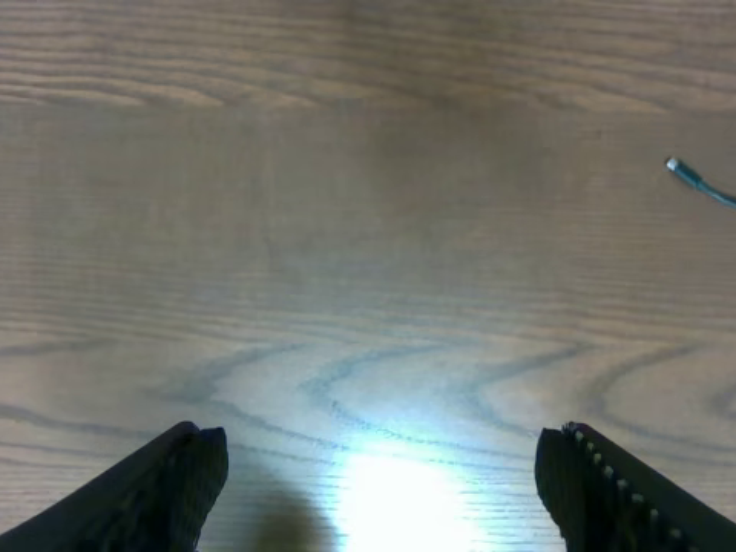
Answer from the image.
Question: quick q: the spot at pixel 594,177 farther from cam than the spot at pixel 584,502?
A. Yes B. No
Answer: A. Yes

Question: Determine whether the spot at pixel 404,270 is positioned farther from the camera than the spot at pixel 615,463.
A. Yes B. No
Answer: A. Yes

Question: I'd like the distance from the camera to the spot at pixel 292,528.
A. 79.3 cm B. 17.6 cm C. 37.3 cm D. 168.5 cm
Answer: C. 37.3 cm

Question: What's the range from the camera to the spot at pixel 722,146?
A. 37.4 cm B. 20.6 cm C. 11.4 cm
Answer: A. 37.4 cm

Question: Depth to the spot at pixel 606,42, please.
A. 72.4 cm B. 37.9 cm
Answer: B. 37.9 cm

